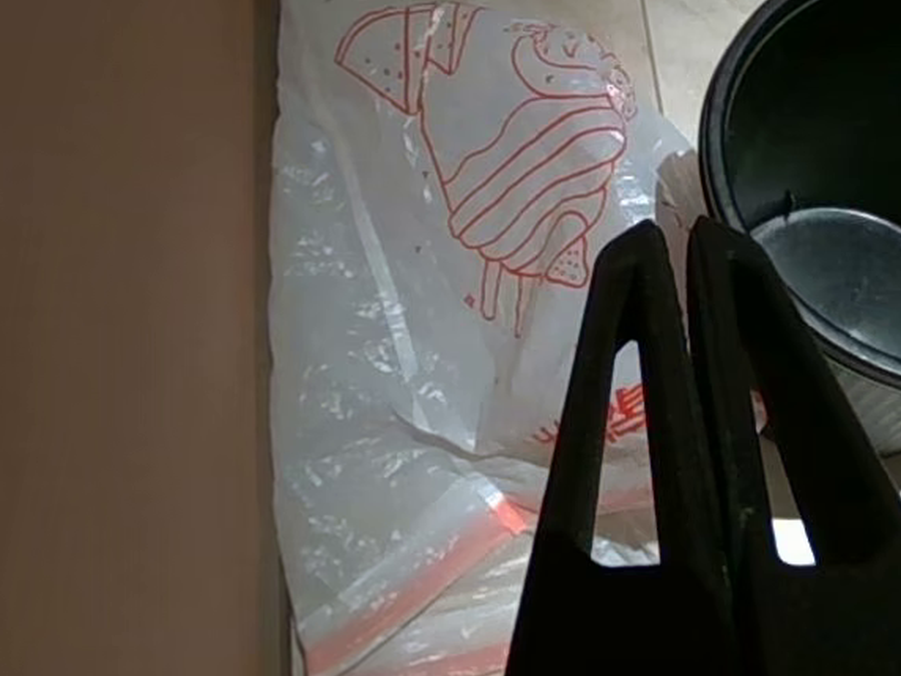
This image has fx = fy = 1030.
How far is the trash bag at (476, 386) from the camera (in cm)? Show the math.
Actual span ~ 41.5 cm
Edge pixels: (464, 675), (494, 9)
Span in the image = sqrt((494 - 464)**2 + (675 - 9)**2) = 667 px
Distance = focal length * actual span / span in the image = 1030 * 41.5 / 667 = 64.1 cm
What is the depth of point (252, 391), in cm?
60.5
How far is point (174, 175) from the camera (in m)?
0.50
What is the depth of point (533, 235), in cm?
62.1
